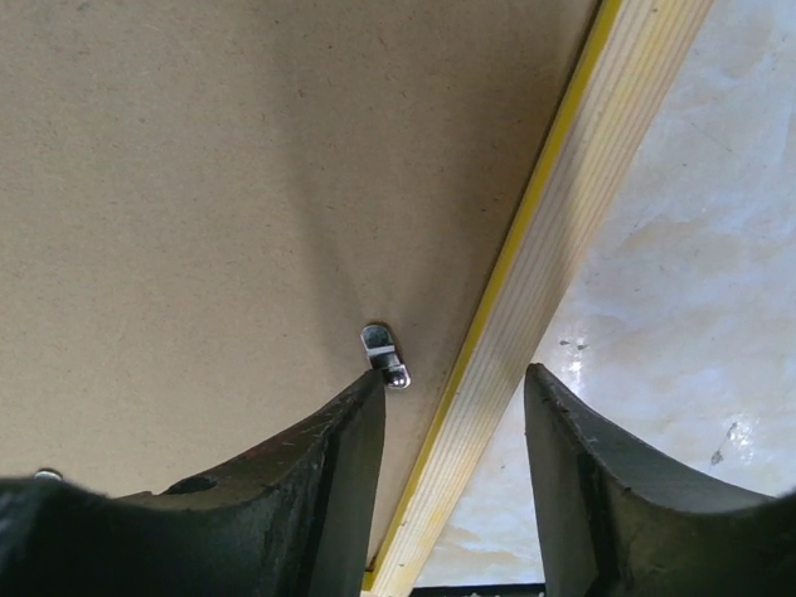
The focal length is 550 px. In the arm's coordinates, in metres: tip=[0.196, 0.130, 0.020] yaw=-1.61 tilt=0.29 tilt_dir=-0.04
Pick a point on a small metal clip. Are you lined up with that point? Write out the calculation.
Small metal clip: at (383, 354)
Where the gripper would land: (452, 358)
Gap right in the image ≈ -0.020 m
Gap up in the image ≈ 0.000 m
Image right, in the arm's axes = (cos(yaw), sin(yaw)) = (cos(-1.61), sin(-1.61)) = (-0.039, -0.999)
Image up, in the arm's axes = (-sin(yaw), cos(yaw)) = (0.999, -0.039)
Move = gap right * image right + gap up * image up = -0.020 * (-0.039, -0.999) + 0.000 * (0.999, -0.039) = (0.001, 0.020) m
Target = tip + move = (0.196, 0.130) + (0.001, 0.020) = (0.197, 0.150) m
Distance to move = sqrt(0.001^2 + 0.020^2) = 0.02002 m
Lined up (within 0.02 m)? 0.02002 >= 0.02, so no
